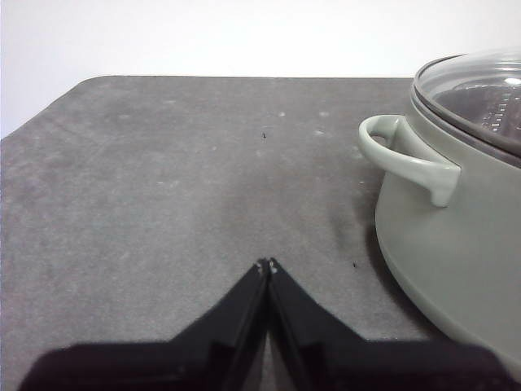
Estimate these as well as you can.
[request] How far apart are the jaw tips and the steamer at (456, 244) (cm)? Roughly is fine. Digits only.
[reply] 13
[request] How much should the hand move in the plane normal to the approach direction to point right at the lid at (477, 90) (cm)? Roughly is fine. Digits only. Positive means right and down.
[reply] [17, -5]
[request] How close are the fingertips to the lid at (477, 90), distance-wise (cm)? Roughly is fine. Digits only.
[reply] 26
